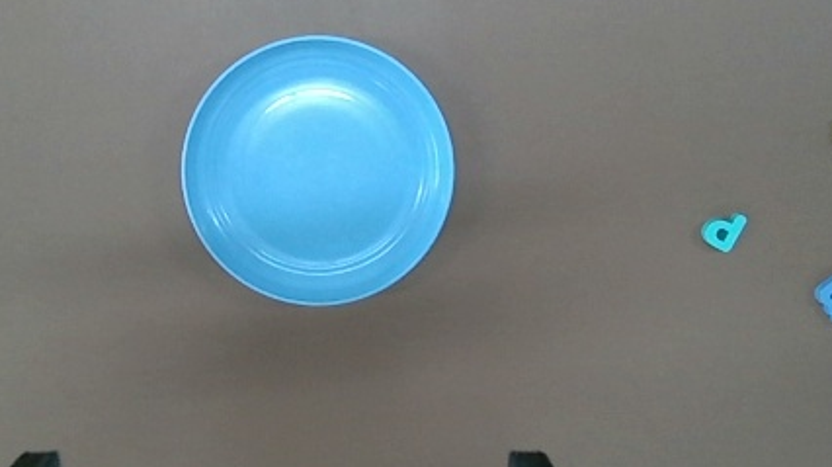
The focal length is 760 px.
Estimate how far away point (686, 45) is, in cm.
56.3
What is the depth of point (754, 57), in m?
0.565
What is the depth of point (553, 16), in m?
0.557
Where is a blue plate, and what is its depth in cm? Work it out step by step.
Location: (317, 163)
Edges: (182, 170), (452, 170)
Span in the image = 452 - 182 = 270 px
Physical span ~ 19.5 cm
Depth = focal length * physical span / span in the image = 760 * 19.5 / 270 = 54.9 cm
